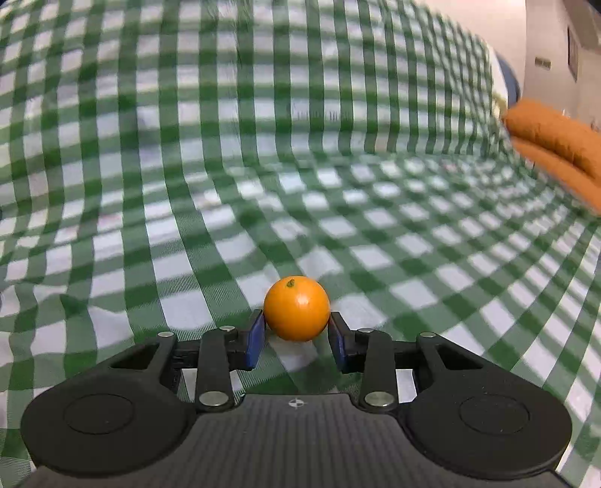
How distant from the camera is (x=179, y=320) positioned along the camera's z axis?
0.176m

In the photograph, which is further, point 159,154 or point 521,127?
point 521,127

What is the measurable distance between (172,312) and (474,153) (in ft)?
2.588

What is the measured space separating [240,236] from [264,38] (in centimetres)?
33.3

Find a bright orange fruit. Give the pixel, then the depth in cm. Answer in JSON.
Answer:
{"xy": [297, 309], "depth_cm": 12.7}

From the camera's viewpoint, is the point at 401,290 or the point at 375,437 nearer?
the point at 375,437

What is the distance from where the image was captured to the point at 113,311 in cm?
17.2

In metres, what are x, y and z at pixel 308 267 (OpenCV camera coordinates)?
(0.009, 0.013, 0.226)

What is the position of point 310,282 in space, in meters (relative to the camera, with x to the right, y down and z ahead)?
(0.006, 0.015, 0.138)

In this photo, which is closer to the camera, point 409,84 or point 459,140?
point 409,84

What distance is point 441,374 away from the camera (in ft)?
0.204

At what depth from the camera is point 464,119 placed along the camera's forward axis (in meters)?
0.571

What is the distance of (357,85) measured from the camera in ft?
1.450

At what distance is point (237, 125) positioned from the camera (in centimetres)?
38.8

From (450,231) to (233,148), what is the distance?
1.064 feet

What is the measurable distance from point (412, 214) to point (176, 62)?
0.390 m

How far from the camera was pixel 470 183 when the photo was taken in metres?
0.444

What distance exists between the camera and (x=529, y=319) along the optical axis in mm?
185

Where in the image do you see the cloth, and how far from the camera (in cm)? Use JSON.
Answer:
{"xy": [225, 188], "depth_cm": 34.5}
